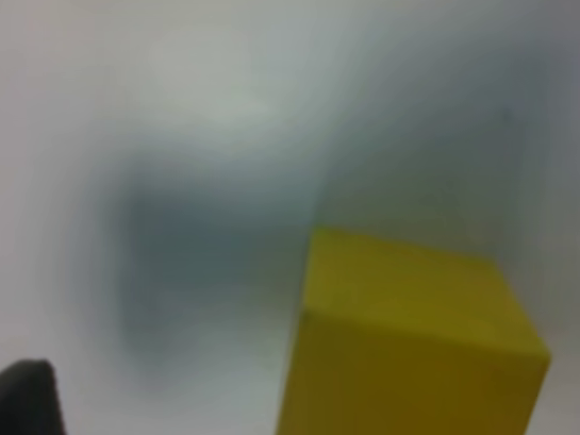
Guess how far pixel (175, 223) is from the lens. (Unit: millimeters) 148 millimeters
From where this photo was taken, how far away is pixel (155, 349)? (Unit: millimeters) 159 millimeters
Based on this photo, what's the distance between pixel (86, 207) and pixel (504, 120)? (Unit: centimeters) 9.5 centimeters
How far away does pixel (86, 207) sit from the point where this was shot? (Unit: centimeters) 14.8 centimeters
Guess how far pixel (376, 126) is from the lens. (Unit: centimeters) 13.8 centimeters
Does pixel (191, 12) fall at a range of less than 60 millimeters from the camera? no
